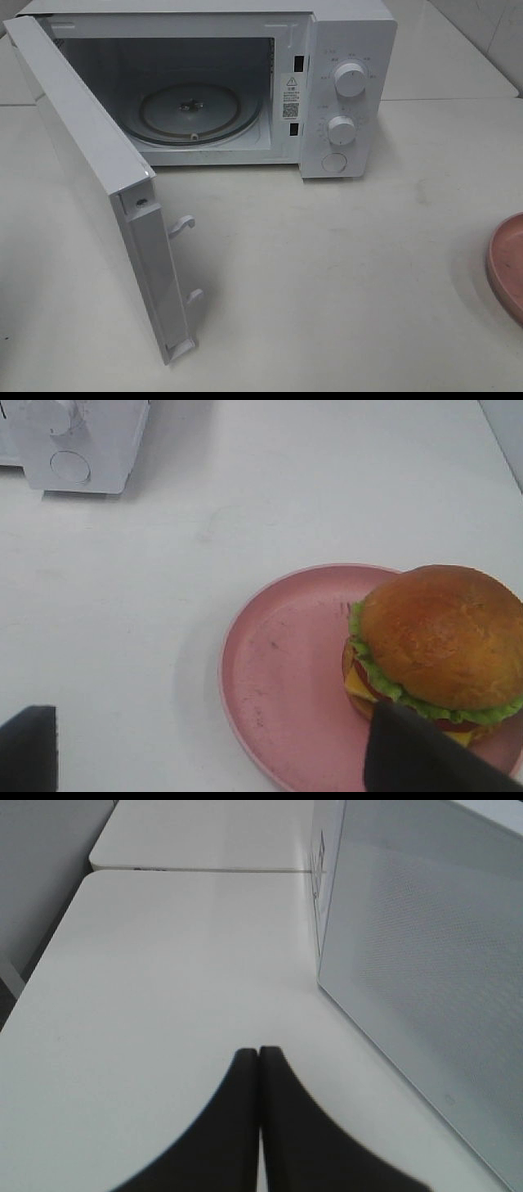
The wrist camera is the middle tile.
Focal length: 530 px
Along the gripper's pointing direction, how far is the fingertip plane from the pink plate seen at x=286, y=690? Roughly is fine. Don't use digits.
Twenty-four centimetres
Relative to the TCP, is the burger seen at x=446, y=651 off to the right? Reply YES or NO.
YES
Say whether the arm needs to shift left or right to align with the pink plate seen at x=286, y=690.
Right
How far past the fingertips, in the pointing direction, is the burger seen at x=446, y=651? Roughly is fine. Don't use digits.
Sixteen centimetres
